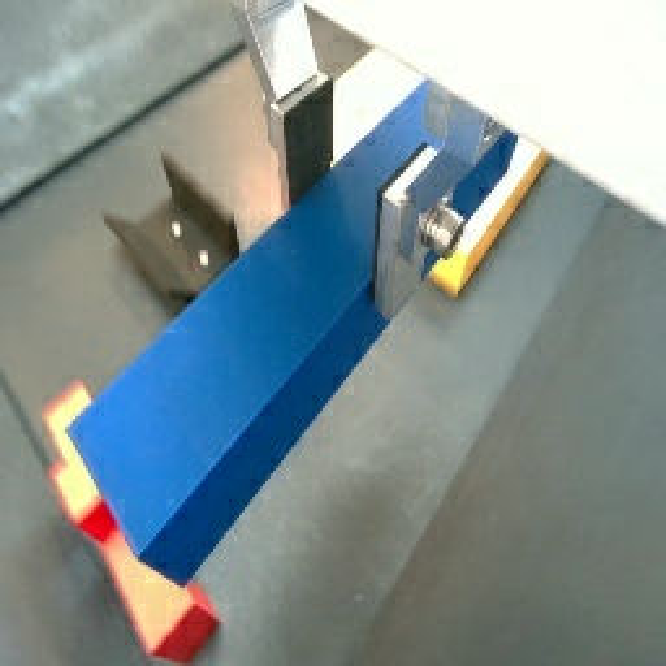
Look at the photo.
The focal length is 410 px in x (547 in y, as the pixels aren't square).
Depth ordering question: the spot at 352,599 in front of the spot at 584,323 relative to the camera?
yes
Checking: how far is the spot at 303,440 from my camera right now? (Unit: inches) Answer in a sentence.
I'd say 14.3 inches.
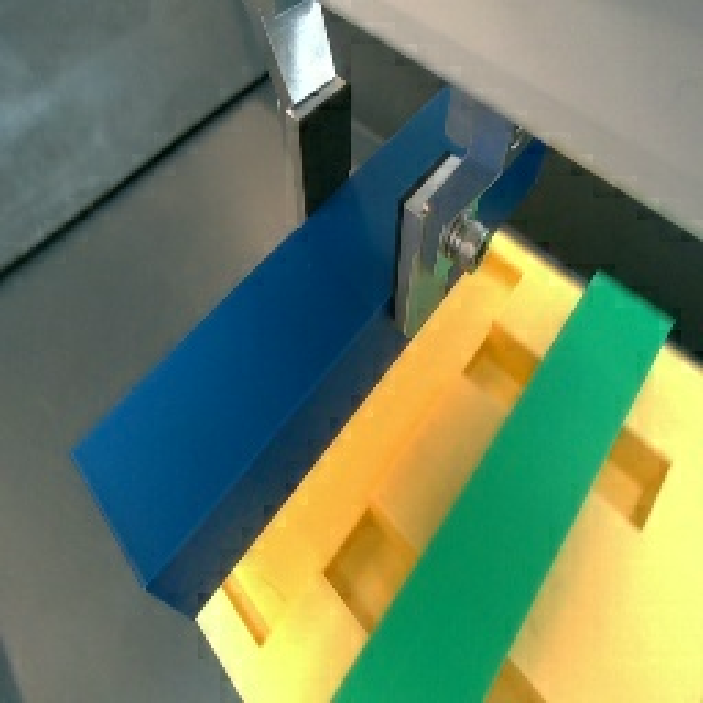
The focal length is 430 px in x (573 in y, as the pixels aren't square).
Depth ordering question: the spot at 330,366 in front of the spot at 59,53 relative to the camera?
yes
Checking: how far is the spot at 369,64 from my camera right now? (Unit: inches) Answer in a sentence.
I'd say 15.0 inches.
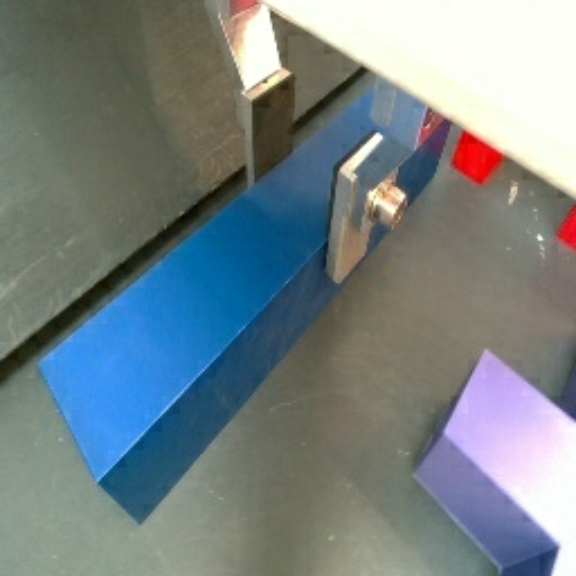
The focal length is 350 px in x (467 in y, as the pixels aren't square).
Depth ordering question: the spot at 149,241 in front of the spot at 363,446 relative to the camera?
no
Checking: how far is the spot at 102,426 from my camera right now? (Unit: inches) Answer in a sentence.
I'd say 4.4 inches.
